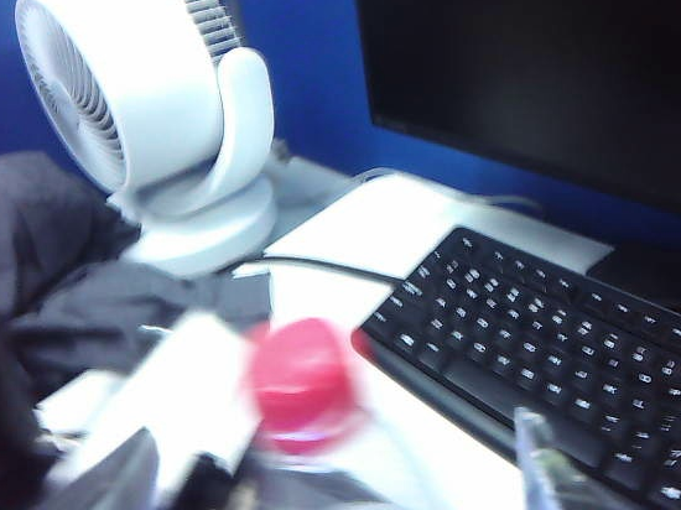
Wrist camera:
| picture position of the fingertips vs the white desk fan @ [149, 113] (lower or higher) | lower |
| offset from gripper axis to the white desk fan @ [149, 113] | 0.20 meters left, then 0.10 meters down |
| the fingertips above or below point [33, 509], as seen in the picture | above |
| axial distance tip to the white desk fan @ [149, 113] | 0.38 meters |
